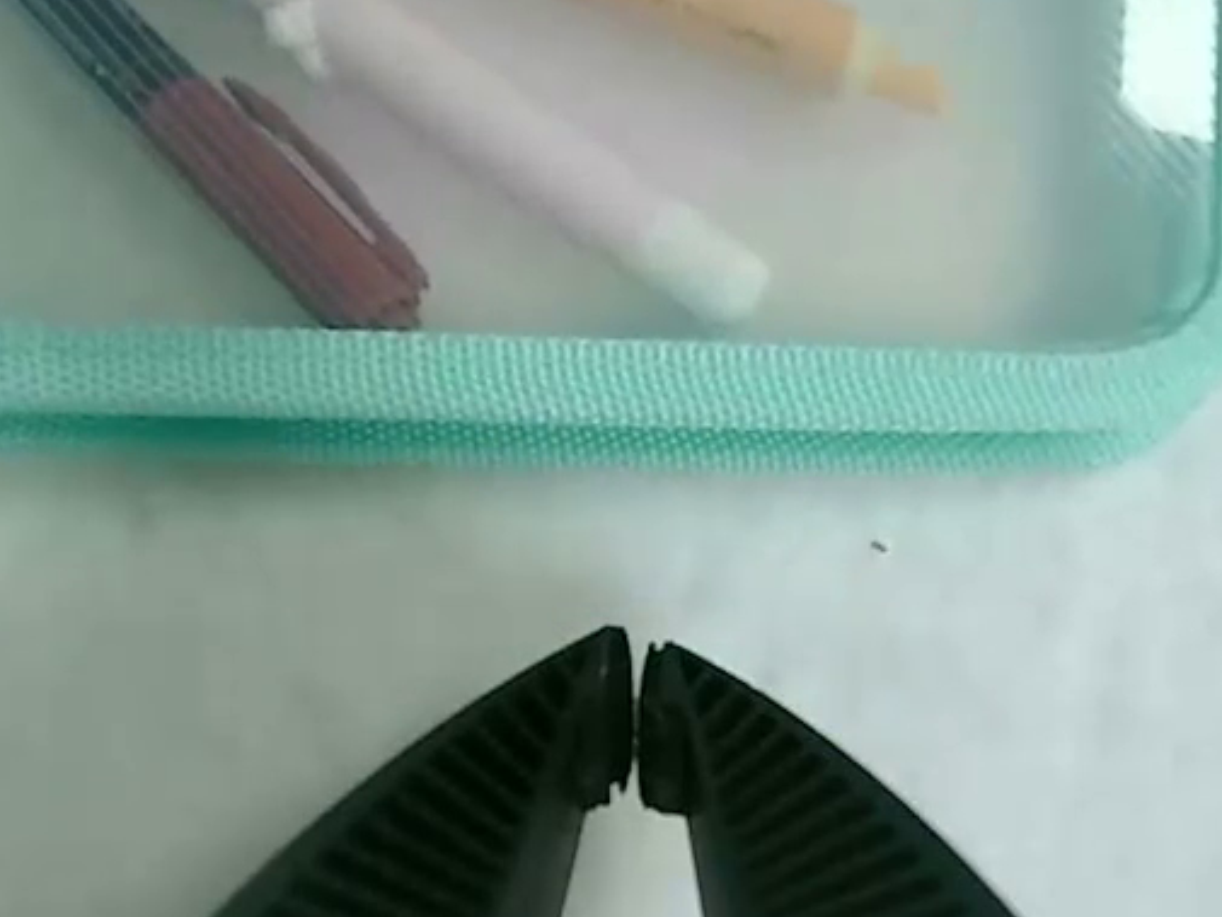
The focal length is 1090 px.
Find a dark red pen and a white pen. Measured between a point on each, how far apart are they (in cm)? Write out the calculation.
Dark red pen: at (235, 143), depth ≈ 14.6 cm
White pen: at (325, 15), depth ≈ 15.1 cm
Gap in the image plane ≈ 2.2 cm
Depth gap = 15.1 - 14.6 = 0.5 cm
Distance = √(gap in the image plane² + depth gap²) = √(2.2² + 0.5²) = 2.3 cm
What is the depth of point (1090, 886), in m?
0.163
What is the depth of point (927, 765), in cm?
16.1
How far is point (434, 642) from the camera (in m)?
0.155
